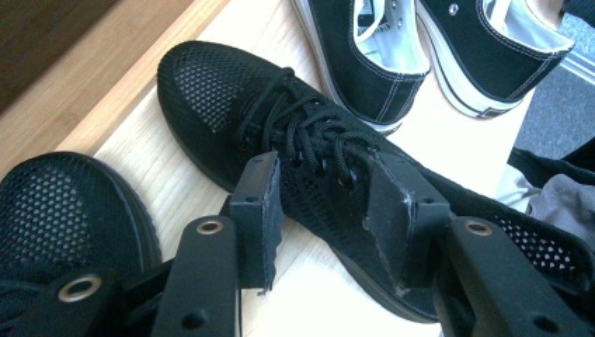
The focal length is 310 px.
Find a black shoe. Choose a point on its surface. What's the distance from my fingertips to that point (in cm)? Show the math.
Where the fingertips would meet: at (324, 174), depth: about 11.2 cm
Black shoe: at (372, 62), depth: about 20.5 cm
Ahead = object depth - fingertip depth = 20.5 - 11.2 = 9.3 cm
Right of the fingertips: about 4.0 cm
Down from the fingertips: about -7.4 cm
Total distance = sqrt(ahead^2 + right^2 + down^2) = sqrt(9.3^2 + 4.0^2 + (-7.4)^2) = 12.5 cm
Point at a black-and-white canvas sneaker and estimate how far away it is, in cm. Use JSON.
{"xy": [497, 51], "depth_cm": 23.5}
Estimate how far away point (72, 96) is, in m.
0.246
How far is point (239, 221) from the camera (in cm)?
7.8
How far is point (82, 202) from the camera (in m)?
0.178
